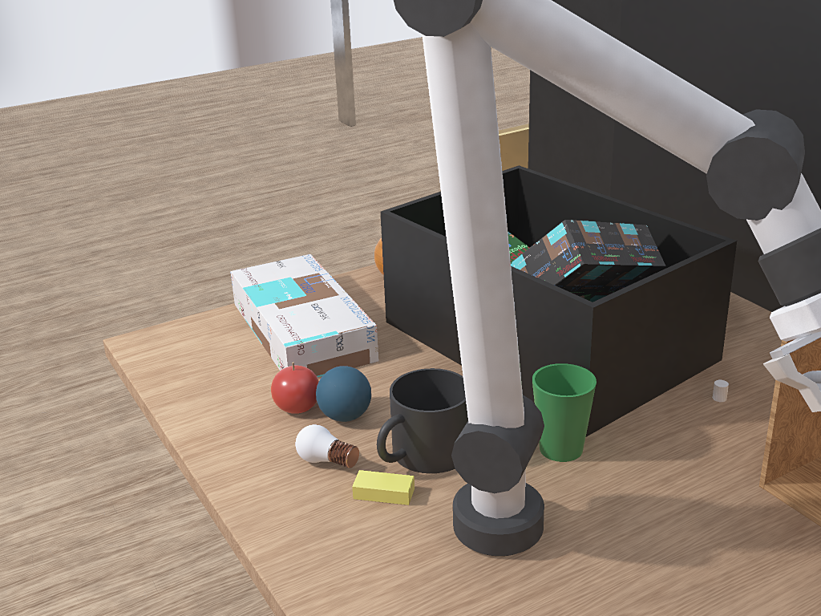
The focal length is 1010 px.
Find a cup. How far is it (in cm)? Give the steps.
Location: (564, 410)
Opposite edges: (564, 363), (564, 461)
Span in pixels = 461 − 363 = 98 px
Physical span ≈ 10.9 cm
Depth = focal length × physical span / span in pixels = 1010 × 10.9 / 98 = 112.3 cm
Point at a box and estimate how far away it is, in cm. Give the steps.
Location: (304, 316)
Opposite edges: (251, 329), (358, 306)
Span in pixels = √((358 − 251)² + (329 − 306)²) = 109 px
Physical span ≈ 15.7 cm
Depth = focal length × physical span / span in pixels = 1010 × 15.7 / 109 = 145.5 cm
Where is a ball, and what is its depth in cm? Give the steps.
Location: (343, 394)
Opposite edges: (324, 374), (363, 413)
Span in pixels = √((363 − 324)² + (413 − 374)²) = 55 px
Physical span ≈ 6.4 cm
Depth = focal length × physical span / span in pixels = 1010 × 6.4 / 55 = 117.5 cm
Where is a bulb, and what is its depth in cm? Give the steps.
Location: (325, 447)
Opposite edges: (295, 441), (358, 450)
Span in pixels = √((358 − 295)² + (450 − 441)²) = 64 px
Physical span ≈ 7.3 cm
Depth = focal length × physical span / span in pixels = 1010 × 7.3 / 64 = 115.2 cm
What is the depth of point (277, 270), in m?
1.473
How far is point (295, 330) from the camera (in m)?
1.311
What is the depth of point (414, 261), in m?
1.336
